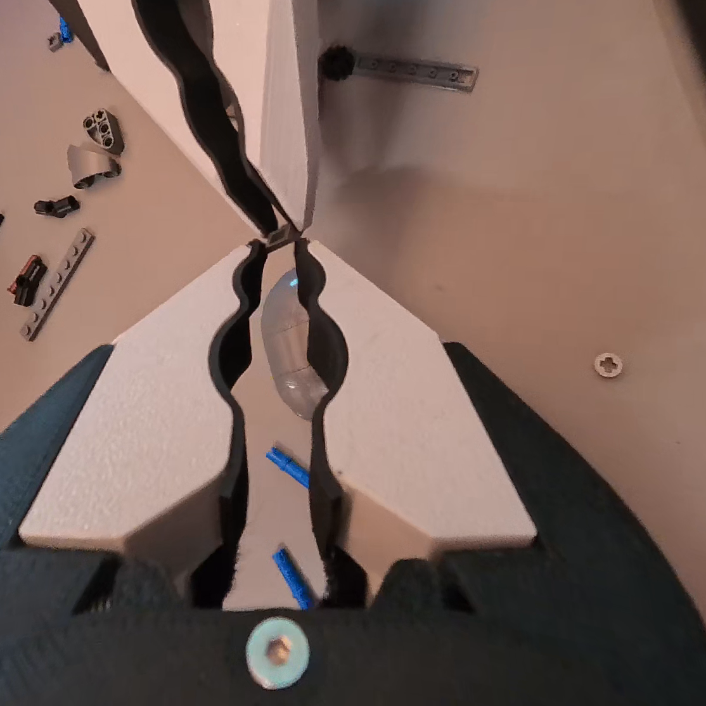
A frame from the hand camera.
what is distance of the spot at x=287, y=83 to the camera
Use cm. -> That's 11cm.
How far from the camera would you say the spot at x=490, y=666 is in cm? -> Approximately 5cm.
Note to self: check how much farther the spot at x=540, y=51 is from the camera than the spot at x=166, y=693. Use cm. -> 13cm.
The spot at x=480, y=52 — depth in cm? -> About 19cm from the camera.
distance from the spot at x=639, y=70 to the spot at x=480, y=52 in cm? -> Best guess: 5cm.
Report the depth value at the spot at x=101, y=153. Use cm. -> Somewhere near 23cm.
